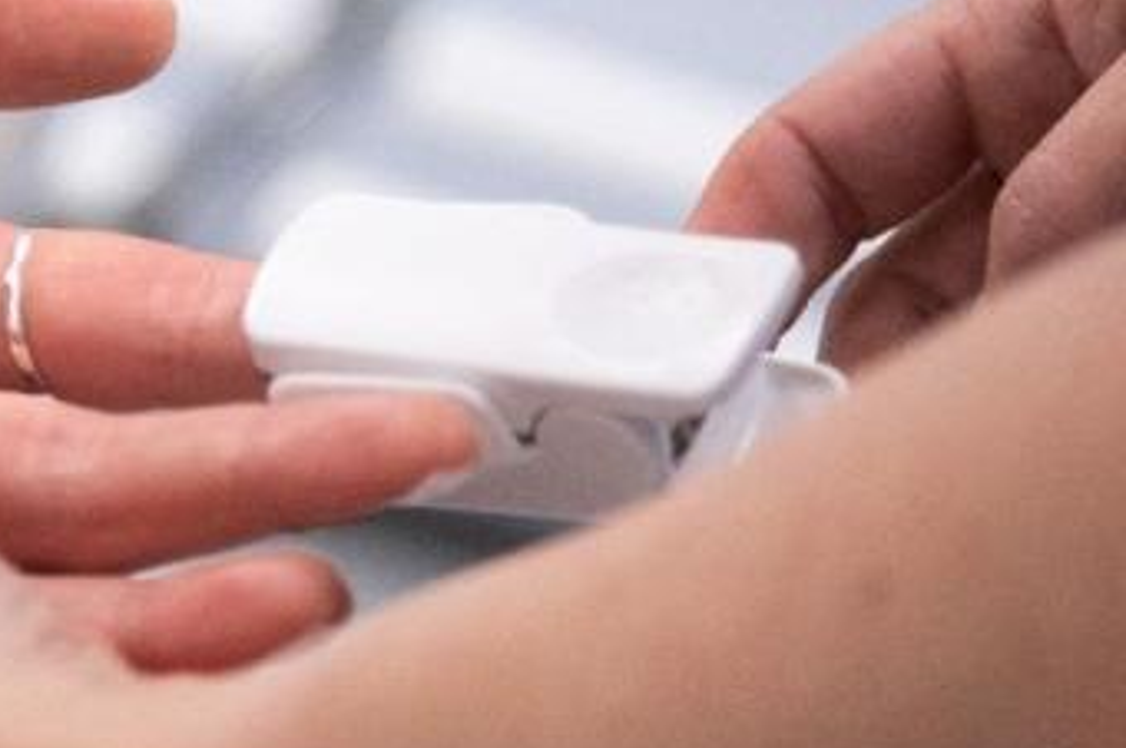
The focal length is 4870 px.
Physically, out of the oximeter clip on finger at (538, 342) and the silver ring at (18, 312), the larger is the oximeter clip on finger.
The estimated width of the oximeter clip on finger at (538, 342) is 3 cm.
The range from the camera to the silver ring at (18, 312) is 56 cm.
